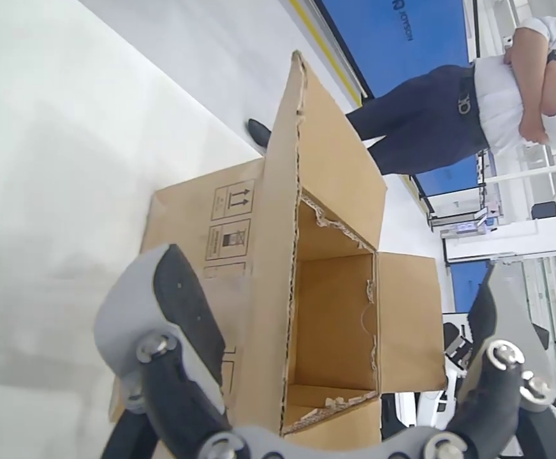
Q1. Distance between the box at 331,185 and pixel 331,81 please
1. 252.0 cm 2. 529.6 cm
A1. 1.

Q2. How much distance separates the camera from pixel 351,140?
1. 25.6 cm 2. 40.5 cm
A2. 2.

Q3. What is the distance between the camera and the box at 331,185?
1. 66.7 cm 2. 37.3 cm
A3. 2.

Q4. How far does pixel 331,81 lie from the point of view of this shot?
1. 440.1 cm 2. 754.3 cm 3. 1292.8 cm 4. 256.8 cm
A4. 4.

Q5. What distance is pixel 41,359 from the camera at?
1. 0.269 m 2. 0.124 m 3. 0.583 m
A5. 1.

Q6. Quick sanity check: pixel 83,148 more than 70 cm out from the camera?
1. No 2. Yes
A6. 1.

